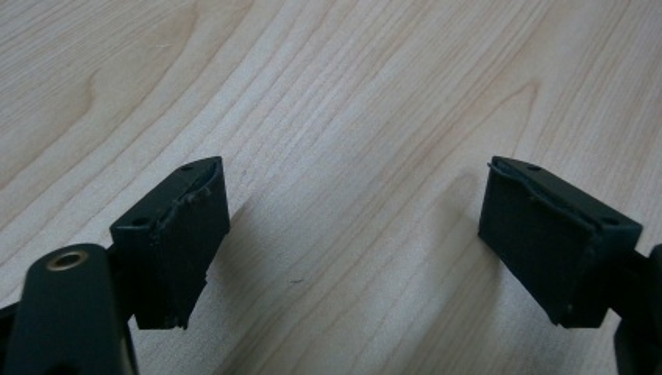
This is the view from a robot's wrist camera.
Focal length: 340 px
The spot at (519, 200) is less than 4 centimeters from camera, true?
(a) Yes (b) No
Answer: b
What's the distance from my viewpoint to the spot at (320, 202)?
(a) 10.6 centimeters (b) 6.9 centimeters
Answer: a
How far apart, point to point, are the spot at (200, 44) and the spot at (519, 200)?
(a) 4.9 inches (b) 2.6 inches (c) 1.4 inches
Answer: a
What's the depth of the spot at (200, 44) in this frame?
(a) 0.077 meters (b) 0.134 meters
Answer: b
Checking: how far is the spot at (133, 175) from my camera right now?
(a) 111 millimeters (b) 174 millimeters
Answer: a
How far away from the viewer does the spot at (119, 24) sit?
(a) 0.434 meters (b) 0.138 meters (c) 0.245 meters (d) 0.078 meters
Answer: b
